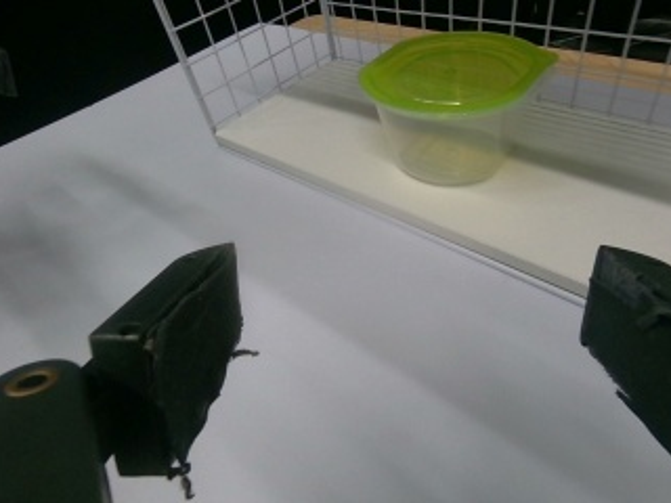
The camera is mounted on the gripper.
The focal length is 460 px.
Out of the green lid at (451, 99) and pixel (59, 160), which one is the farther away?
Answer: pixel (59, 160)
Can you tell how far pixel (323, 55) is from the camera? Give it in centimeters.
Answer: 47 centimeters
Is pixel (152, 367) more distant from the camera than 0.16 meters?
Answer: no
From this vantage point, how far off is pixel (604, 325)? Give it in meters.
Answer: 0.08 meters
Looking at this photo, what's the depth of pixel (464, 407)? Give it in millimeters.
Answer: 197 millimeters
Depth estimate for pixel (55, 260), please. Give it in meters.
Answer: 0.33 meters
